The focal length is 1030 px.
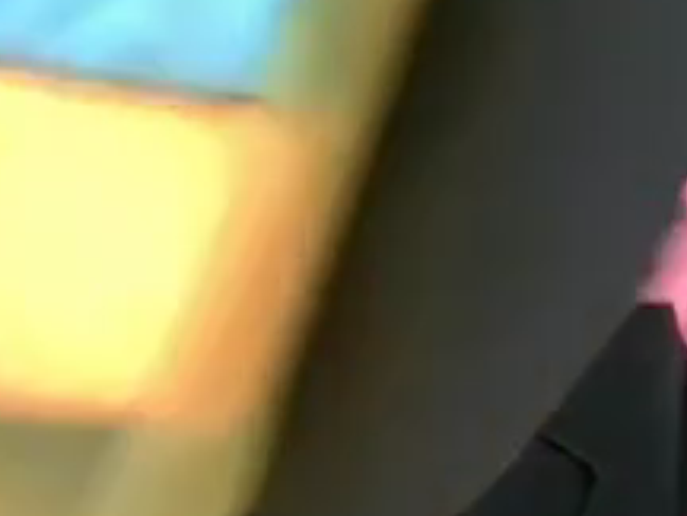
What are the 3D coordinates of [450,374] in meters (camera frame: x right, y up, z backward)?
(0.032, -0.034, -0.312)

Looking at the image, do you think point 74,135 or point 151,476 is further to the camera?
point 74,135

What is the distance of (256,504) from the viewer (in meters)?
0.334

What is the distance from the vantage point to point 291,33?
0.311m

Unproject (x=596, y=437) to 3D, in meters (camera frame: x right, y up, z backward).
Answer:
(0.018, -0.013, -0.073)

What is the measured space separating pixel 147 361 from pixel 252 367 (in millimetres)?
38

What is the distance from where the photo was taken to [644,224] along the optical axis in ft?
0.958

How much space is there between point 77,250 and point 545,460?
0.959 feet

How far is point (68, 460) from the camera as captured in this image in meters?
0.366

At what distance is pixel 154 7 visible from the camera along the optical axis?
34.7cm

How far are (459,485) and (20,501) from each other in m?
0.141

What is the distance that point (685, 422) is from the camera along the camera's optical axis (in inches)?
3.02

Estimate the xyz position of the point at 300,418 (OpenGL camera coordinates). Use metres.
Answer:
(-0.011, -0.049, -0.334)

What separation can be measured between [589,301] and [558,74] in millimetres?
75

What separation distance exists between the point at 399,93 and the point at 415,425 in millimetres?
110

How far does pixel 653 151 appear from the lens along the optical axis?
296 mm

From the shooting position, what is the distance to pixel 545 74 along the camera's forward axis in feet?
1.058

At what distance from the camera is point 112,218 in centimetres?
34.3

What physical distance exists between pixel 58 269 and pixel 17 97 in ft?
0.205
